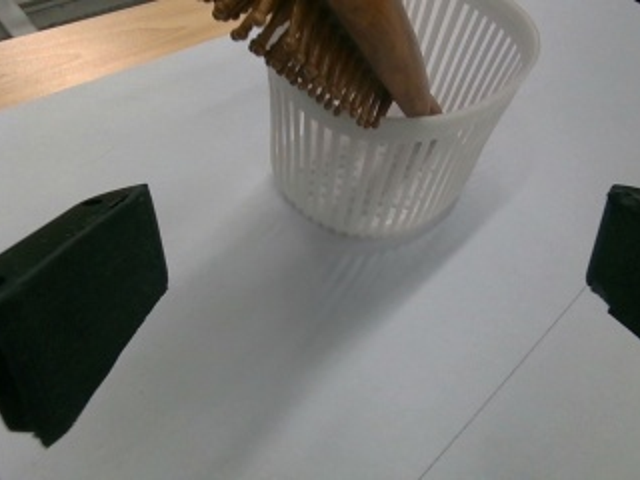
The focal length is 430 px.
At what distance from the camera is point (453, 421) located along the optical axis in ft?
0.63

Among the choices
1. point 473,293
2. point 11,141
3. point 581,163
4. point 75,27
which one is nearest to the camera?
point 473,293

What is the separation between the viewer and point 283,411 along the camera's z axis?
189 millimetres

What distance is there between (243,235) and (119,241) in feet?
0.53

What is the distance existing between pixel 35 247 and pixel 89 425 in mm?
145

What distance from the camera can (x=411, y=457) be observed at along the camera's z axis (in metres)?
0.18

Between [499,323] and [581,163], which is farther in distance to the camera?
[581,163]

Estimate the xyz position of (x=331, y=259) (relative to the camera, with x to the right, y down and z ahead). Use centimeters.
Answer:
(0.6, 1.0, 23.5)

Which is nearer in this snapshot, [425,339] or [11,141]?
[425,339]

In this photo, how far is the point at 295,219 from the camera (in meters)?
0.25

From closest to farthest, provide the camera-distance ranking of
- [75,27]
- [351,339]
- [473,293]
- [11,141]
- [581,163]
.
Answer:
[351,339]
[473,293]
[11,141]
[581,163]
[75,27]

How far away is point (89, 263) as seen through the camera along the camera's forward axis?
2.73 inches

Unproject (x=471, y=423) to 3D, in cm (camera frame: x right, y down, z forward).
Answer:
(6.9, 8.3, 19.3)

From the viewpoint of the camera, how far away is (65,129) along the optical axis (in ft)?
0.88

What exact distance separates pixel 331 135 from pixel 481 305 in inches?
4.75

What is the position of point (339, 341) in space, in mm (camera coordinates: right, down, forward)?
(9, 49, 209)

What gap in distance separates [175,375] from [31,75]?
0.25 metres

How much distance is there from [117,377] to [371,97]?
0.16 meters

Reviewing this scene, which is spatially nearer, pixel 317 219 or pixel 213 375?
pixel 213 375

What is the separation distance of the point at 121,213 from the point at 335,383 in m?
0.15

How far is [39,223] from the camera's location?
229 mm

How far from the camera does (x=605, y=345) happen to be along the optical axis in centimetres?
22.0

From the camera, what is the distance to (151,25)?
0.36 metres
